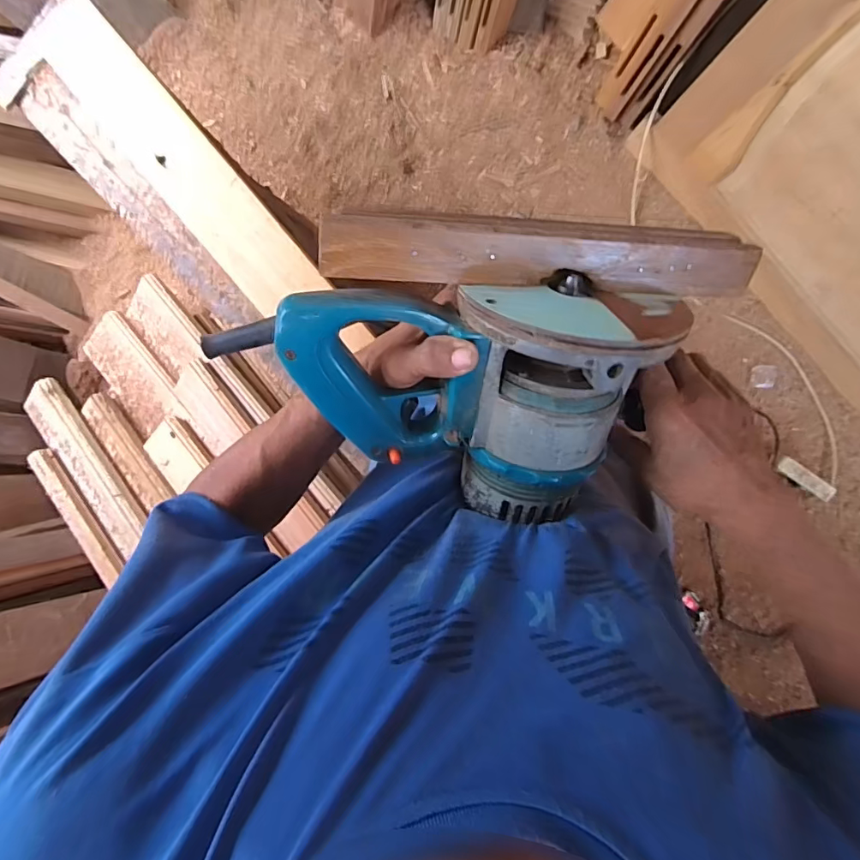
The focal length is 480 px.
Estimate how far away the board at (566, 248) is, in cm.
31.2
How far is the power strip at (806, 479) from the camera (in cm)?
118.9
